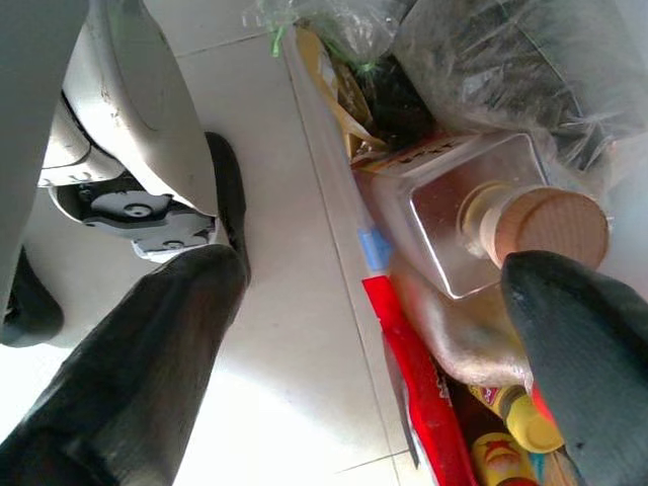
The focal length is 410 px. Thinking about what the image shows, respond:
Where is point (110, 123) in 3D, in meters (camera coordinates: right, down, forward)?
(-0.076, -0.041, 0.146)

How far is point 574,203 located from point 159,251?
1.037ft

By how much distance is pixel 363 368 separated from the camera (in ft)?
1.951

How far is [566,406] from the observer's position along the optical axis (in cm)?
7.8

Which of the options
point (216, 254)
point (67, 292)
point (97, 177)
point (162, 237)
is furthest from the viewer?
point (67, 292)

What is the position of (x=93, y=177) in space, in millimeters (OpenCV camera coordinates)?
(-96, -25, 169)

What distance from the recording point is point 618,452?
6.7 centimetres

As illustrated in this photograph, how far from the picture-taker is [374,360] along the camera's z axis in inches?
23.40

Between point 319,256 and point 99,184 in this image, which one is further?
point 319,256

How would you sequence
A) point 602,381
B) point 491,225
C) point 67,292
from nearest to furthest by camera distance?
point 602,381, point 491,225, point 67,292

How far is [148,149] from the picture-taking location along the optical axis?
0.543ft

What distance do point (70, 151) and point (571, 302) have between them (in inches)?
6.42

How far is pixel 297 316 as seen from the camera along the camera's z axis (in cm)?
57.2

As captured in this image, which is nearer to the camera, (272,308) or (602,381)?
(602,381)

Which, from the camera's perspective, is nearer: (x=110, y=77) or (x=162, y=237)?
(x=110, y=77)

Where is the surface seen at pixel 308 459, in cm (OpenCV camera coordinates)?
(-2.4, 33.5, 61.5)

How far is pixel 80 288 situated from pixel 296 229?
0.290m

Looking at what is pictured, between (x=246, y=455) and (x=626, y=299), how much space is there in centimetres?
64.1

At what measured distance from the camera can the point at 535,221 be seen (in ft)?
0.354

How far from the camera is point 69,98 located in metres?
0.138

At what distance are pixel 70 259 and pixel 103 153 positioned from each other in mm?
430

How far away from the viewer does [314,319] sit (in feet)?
1.887

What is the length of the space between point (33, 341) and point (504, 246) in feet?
2.022
